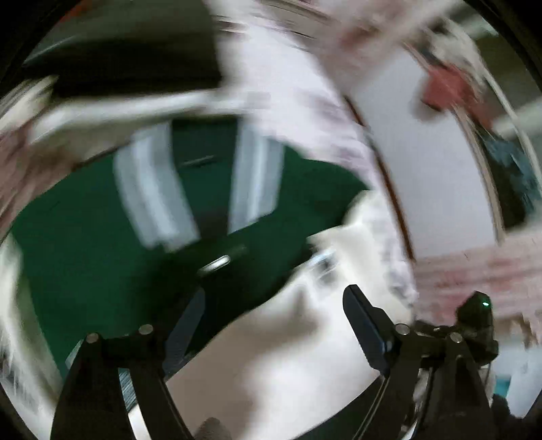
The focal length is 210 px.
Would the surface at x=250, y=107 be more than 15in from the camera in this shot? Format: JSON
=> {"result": false}
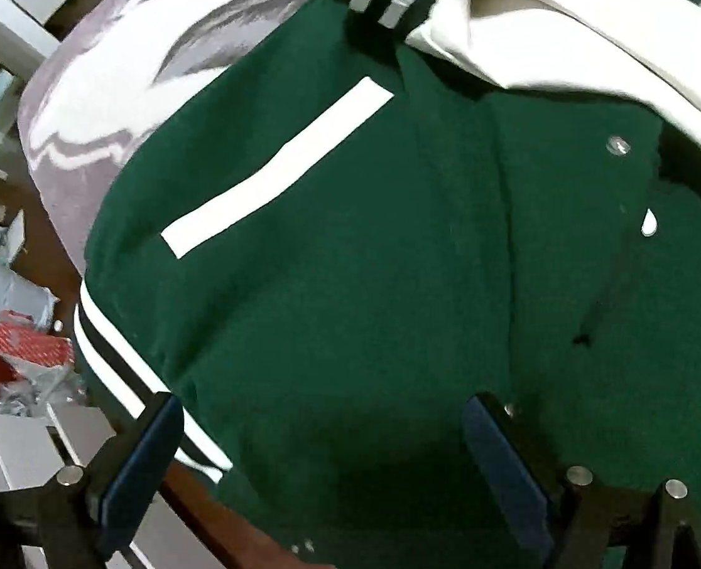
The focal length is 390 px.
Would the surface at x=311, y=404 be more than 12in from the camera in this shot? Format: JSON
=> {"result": false}
